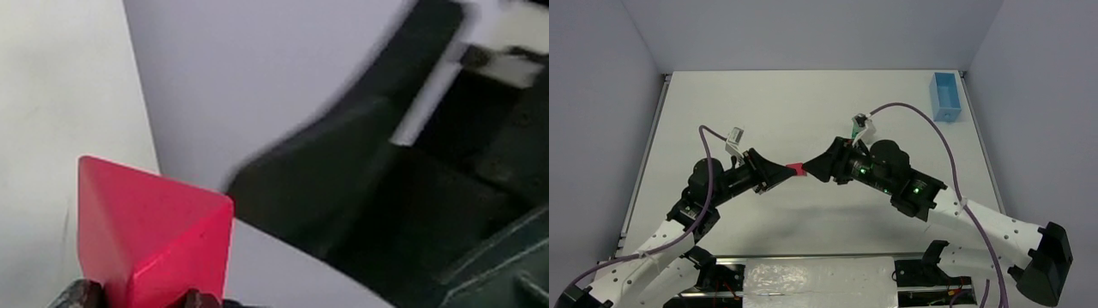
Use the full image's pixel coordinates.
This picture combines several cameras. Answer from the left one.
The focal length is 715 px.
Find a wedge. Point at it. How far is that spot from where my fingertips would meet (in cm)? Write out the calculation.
Where the fingertips would meet: at (141, 304), depth ≈ 14.9 cm
Wedge: at (153, 236), depth ≈ 13.8 cm
Forward = object depth - fingertip depth = 13.8 - 14.9 = -1.1 cm
Right of the fingertips ≈ 0.3 cm
Down from the fingertips ≈ -1.4 cm
Distance = √(forward² + right² + down²) = √((-1.1)² + 0.3² + (-1.4)²) = 1.8 cm
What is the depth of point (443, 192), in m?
0.24
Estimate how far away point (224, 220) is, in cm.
15.2
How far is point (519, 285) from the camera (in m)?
0.17
